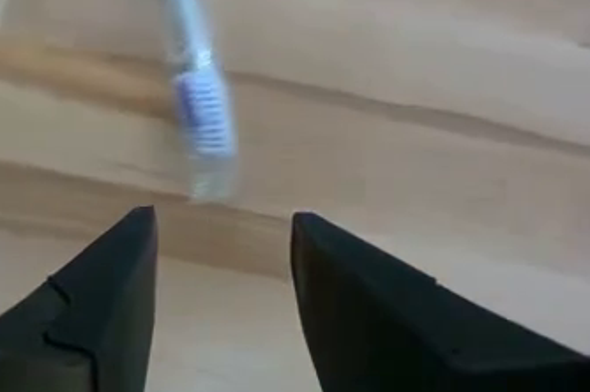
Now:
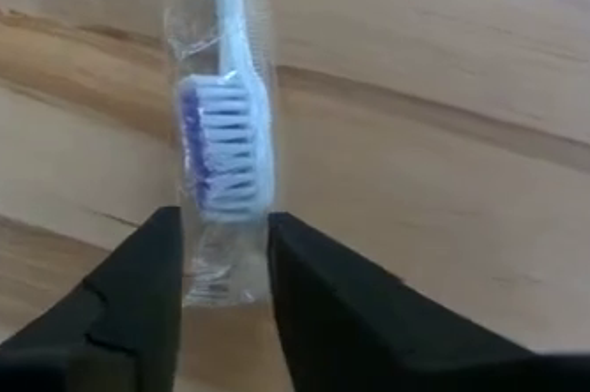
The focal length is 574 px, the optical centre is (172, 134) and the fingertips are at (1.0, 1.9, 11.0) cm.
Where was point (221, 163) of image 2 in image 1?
[204, 118]
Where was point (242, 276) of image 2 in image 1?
[215, 186]
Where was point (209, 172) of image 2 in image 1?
[196, 123]
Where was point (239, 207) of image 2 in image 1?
[215, 143]
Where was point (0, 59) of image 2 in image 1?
[49, 76]
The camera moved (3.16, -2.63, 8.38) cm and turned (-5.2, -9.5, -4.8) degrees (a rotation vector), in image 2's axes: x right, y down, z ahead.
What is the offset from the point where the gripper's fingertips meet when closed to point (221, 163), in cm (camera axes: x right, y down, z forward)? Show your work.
Match in image 1: (204, 118)
Lens distortion: small
Without the rotation = (204, 118) rotated by (5.2, 9.5, 4.8) degrees = (305, 71)
Parallax in y = 71 - 163 = -92 px
Pixels from centre = 71 - 134 = -63 px
Depth = (focal length × move down - pixels from centre × move ahead) / parallax = (574 × (-2.63) - (-63) × 8.38) / (-92) = (-1509.62 - (-527.94)) / (-92) = -981.68 / (-92) = 10.7 cm
Right of the camera = (x - centre x) × depth / focal length = (221 - 172) × 10.7 / 574 = 0.9 cm
Down from the camera = (y - centre y) × depth / focal length = (163 - 134) × 10.7 / 574 = 0.5 cm
From the fingertips = (right, down, depth) - fingertips = (0.9, 0.5, 10.7) - (1.0, 1.9, 11.0) = (-0.1, -1.4, -0.3) cm
If I closed now, would that point be between the fingertips? maybe
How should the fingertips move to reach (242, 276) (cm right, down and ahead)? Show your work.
Match in image 1: (215, 186)
Lens distortion: small
Without the rotation = (215, 186) rotated by (5.2, 9.5, 4.8) degrees = (310, 142)
Parallax in y = 142 - 276 = -134 px
Pixels from centre = 142 - 134 = 8 px
Depth = (focal length × move down - pixels from centre × move ahead) / parallax = (574 × (-2.63) - 8 × 8.38) / (-134) = (-1509.62 - 67.04) / (-134) = -1576.66 / (-134) = 11.8 cm
Right of the camera = (x - centre x) × depth / focal length = (242 - 172) × 11.8 / 574 = 1.4 cm
Down from the camera = (y - centre y) × depth / focal length = (276 - 134) × 11.8 / 574 = 2.9 cm
From the fingertips = (right, down, depth) - fingertips = (1.4, 2.9, 11.8) - (1.0, 1.9, 11.0) = (0.4, 1.0, 0.8) cm
If I closed now, would that point be between the fingertips? maybe
